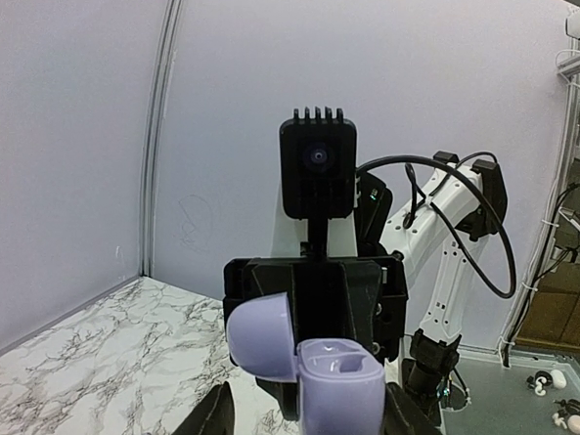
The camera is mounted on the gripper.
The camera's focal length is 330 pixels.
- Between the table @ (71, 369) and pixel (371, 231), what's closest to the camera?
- Pixel (371, 231).
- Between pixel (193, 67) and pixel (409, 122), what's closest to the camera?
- Pixel (409, 122).
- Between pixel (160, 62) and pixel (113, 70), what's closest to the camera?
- Pixel (113, 70).
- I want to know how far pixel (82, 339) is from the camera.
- I'd estimate 21.4 inches.
